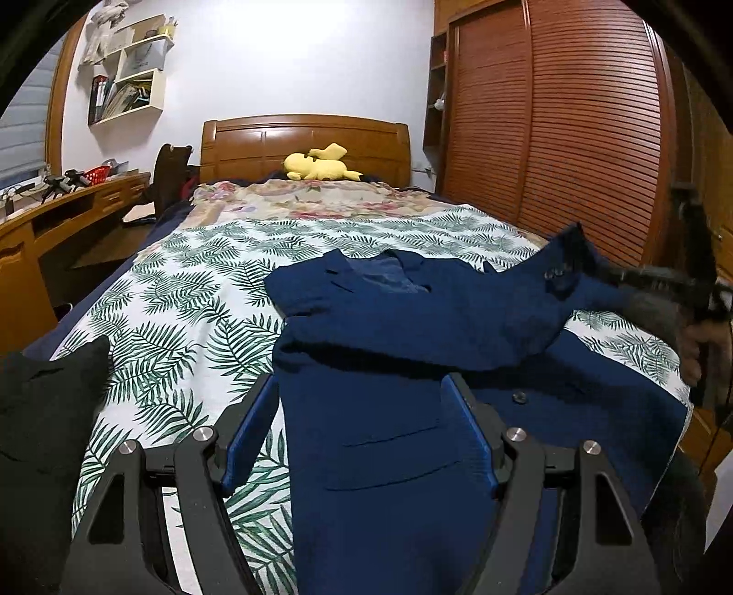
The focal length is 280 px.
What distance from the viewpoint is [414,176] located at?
1938 millimetres

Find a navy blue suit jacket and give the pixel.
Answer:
(412,320)

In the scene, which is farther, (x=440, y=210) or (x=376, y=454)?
(x=440, y=210)

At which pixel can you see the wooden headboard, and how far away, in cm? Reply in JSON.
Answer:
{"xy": [303, 137], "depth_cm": 154.0}

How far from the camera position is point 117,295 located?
0.40 m

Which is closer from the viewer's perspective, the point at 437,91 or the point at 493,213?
the point at 493,213

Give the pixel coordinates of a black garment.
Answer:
(41, 412)

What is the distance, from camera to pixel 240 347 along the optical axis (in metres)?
0.33

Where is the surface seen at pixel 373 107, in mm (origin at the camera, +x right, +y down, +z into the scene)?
(97, -1410, 1621)

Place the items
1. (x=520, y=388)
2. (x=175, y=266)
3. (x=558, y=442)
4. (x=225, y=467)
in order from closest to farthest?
(x=225, y=467) → (x=558, y=442) → (x=520, y=388) → (x=175, y=266)

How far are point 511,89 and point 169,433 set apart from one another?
5.340ft

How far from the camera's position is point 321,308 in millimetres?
369

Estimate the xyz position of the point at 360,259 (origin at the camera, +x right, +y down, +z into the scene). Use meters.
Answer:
(0.001, -0.101, 0.588)

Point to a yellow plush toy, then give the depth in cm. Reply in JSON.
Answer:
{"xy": [321, 164], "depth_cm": 149.5}

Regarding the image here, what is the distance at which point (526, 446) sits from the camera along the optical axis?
0.215 ft

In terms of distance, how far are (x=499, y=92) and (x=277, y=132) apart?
132.0 cm

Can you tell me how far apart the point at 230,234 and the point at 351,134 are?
134.9 centimetres

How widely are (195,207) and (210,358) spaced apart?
42.50 inches

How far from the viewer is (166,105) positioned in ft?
3.82

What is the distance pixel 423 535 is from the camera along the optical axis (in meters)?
0.14

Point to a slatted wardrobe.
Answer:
(573,119)

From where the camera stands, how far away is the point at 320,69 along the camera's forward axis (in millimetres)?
1381

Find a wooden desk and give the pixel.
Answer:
(60,219)
